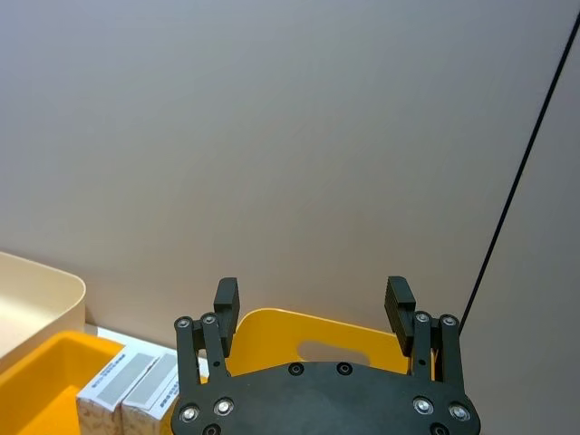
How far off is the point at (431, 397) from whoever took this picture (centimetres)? 11.2 cm.
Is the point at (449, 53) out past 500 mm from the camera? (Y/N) N.
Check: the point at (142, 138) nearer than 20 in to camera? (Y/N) Y.
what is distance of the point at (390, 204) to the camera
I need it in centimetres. 34.0 cm.
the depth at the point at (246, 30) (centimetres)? 31.5 cm.
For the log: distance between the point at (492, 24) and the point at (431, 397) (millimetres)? 283 mm.
